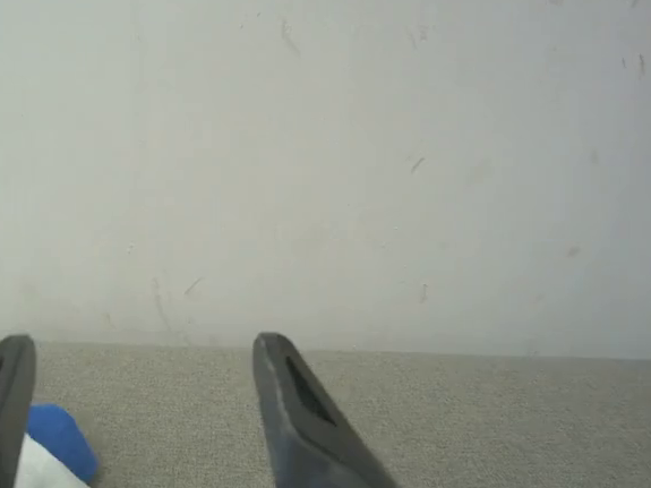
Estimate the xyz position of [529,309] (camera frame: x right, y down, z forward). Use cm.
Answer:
(18.8, 6.4, 60.3)

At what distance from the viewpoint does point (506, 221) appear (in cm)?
55.9

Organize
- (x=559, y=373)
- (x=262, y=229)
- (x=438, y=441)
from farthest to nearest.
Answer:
(x=262, y=229) > (x=559, y=373) > (x=438, y=441)

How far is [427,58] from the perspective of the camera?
48.4cm

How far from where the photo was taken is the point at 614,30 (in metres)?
0.496

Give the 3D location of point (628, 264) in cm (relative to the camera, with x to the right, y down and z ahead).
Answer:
(26.7, 2.0, 59.3)

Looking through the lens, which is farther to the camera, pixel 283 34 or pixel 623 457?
pixel 283 34

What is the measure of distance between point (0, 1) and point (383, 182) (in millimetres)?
359

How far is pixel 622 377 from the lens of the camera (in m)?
0.442

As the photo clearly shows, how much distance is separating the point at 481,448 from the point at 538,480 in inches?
1.27

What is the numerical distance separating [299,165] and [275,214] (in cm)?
5.1

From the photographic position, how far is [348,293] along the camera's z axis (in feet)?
1.885

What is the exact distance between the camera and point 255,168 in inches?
19.87

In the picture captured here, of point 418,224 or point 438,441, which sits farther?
point 418,224

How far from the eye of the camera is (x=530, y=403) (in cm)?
40.5

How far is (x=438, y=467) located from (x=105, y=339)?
376 millimetres

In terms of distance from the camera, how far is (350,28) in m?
0.464

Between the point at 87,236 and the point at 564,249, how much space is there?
44.2 cm

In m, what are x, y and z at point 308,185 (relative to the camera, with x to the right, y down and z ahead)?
(-0.017, -0.052, 0.519)

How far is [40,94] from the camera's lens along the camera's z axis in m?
0.446

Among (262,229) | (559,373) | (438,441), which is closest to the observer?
(438,441)

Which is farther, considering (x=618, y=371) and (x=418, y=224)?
(x=418, y=224)

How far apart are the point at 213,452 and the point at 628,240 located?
43.4 cm
